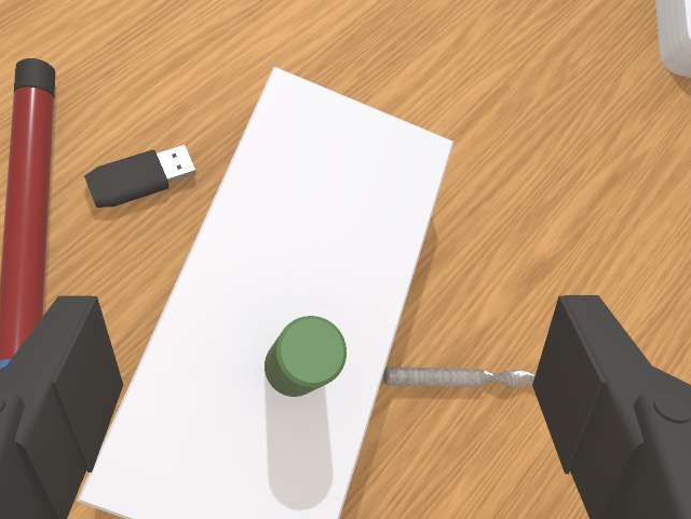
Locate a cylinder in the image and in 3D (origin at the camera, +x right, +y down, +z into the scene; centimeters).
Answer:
(306,356), at (-1.1, 2.6, 15.7)

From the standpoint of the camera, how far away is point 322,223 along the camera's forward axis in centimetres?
20.7

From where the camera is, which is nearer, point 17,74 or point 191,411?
point 191,411

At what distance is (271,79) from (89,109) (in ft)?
0.261

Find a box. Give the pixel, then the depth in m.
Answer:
[259,267], 0.198 m

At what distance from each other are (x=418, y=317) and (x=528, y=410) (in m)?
0.058

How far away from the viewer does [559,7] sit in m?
0.312

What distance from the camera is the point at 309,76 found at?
0.266m

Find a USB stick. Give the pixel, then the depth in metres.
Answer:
[138,176], 0.226 metres

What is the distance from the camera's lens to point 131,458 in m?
0.172

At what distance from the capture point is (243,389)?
185mm

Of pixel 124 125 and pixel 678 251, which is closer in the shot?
pixel 124 125

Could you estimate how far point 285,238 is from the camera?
203mm

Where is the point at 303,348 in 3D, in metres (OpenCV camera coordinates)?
(-0.011, 0.024, 0.158)

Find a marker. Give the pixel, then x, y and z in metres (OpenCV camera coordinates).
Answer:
(26, 208), at (-0.114, -0.018, 0.207)

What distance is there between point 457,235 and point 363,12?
11.7cm

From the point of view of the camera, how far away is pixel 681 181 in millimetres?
296

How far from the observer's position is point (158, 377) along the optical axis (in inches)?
7.09

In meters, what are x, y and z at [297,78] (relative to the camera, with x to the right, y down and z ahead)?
(-0.018, -0.068, 0.222)

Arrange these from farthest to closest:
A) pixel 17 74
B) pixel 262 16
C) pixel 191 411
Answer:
pixel 262 16 > pixel 17 74 > pixel 191 411

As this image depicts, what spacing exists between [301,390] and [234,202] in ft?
0.235
